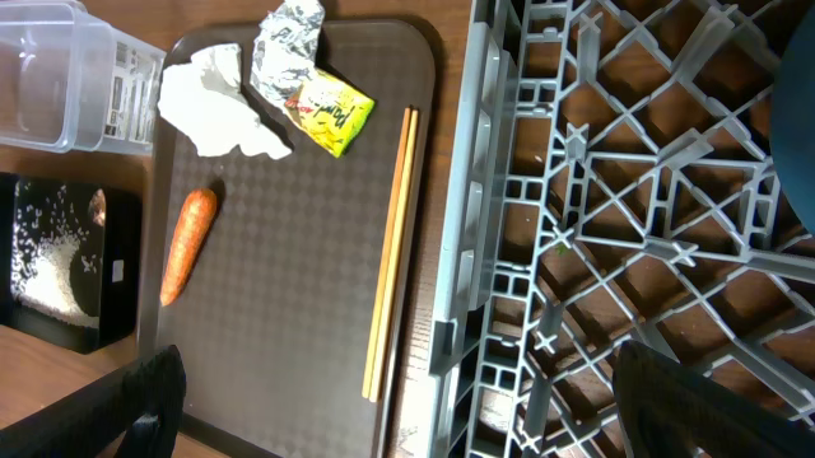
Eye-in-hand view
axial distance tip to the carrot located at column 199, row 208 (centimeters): 28.8
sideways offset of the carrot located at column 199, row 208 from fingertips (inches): left by 7.7
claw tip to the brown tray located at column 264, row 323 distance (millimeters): 327
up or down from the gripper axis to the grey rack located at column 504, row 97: up
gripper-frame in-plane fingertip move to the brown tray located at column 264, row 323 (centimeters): left by 13.3, down by 17.4
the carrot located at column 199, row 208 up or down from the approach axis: down
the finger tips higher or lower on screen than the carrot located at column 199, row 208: lower
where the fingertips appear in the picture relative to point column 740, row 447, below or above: above
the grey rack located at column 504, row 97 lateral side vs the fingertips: right
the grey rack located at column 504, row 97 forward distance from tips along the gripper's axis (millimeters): 203
